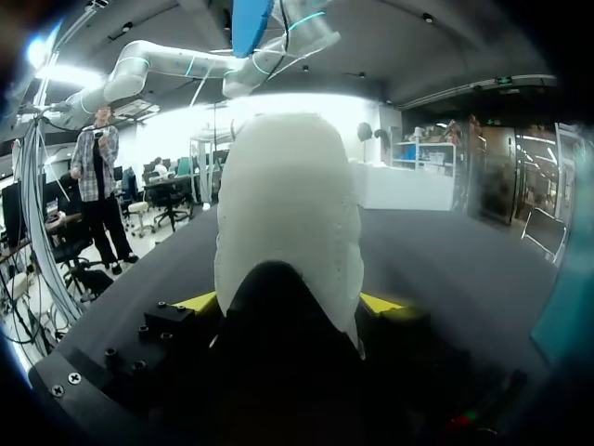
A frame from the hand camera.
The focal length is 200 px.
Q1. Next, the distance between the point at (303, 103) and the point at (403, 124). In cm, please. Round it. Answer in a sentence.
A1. The vector from the point at (303, 103) to the point at (403, 124) has a length of 273 centimeters.

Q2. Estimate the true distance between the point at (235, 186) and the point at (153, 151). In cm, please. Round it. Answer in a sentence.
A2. Going straight from the point at (235, 186) to the point at (153, 151) covers 543 centimeters.

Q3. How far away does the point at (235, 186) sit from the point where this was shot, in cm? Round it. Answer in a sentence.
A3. The image puts the point at (235, 186) at a depth of 7 centimeters.

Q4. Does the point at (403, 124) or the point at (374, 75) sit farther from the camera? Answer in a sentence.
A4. Between the point at (403, 124) and the point at (374, 75), the one lying at greater depth is the point at (403, 124).

